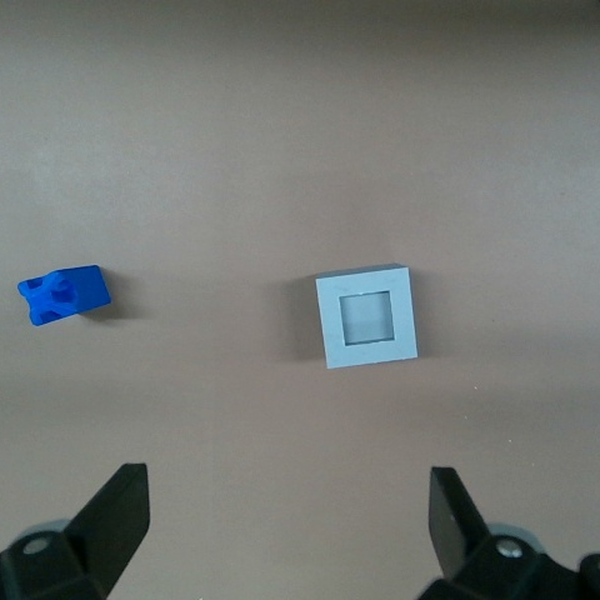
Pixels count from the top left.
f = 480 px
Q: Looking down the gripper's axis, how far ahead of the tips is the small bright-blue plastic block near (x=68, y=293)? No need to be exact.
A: 13 in
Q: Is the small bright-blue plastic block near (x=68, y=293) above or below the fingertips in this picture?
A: above
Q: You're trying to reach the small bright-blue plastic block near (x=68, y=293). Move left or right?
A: left
